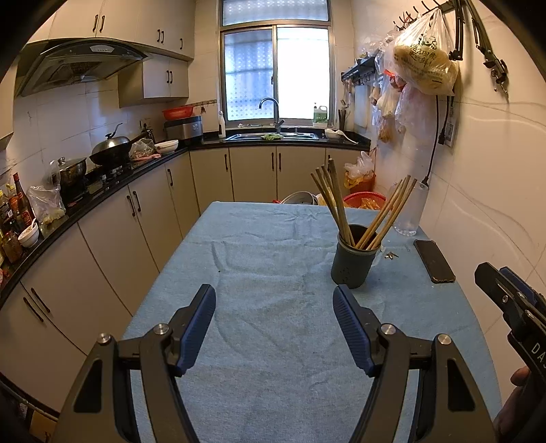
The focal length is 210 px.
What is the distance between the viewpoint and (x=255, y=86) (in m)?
1.767

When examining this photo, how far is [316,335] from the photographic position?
30.0cm

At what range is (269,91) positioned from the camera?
5.838ft

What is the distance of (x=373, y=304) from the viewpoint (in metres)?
0.343

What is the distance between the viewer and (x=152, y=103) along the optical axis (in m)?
1.430

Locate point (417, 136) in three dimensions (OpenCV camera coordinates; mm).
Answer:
(547, -369, 591)

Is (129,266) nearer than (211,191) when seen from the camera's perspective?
Yes

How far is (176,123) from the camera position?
4.501ft

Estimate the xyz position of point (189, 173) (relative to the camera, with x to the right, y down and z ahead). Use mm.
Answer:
(-694, -506, 1594)

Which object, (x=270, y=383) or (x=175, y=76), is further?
(x=175, y=76)

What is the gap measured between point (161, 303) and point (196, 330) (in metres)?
0.331

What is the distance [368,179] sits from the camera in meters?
1.271

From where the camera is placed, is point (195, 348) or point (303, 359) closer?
point (195, 348)

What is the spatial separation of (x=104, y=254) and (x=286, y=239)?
2.954 ft

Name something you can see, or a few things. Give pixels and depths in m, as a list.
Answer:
- blue-clothed table (273, 340): 0.295 m

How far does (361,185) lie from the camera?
130.0 centimetres

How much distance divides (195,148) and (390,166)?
56.31 inches

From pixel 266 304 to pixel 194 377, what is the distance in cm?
17.7
